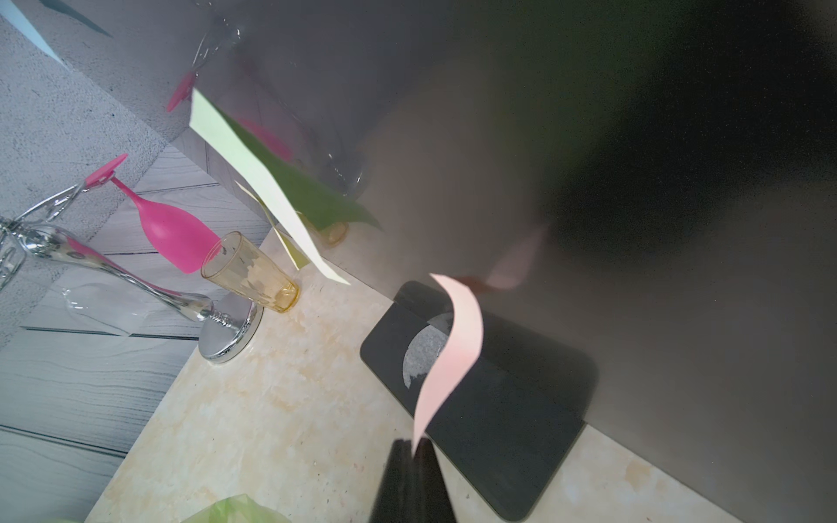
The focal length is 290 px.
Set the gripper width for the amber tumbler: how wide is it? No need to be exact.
7 cm
